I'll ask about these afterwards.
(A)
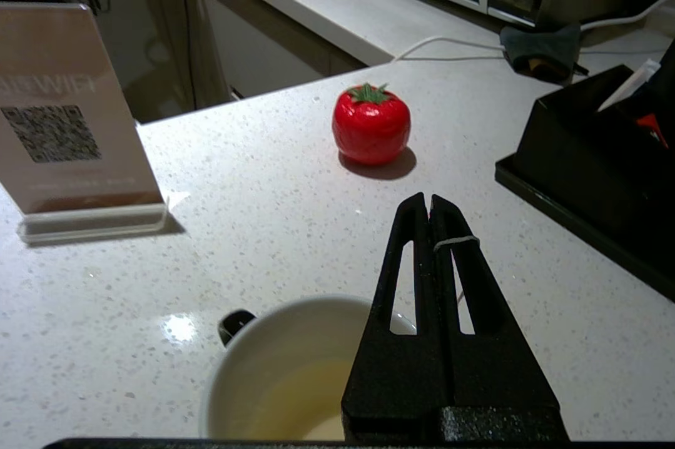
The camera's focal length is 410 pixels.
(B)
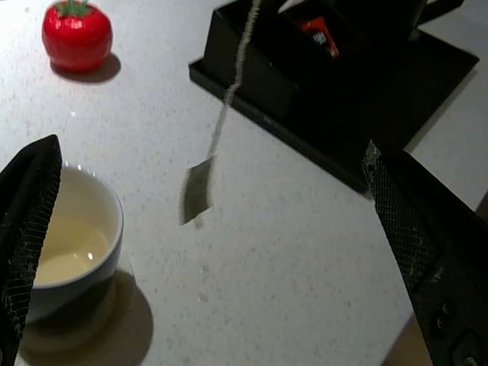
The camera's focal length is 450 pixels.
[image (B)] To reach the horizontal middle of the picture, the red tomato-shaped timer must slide right.
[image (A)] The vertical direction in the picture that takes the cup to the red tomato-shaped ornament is up.
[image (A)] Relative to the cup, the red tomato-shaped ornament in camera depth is farther.
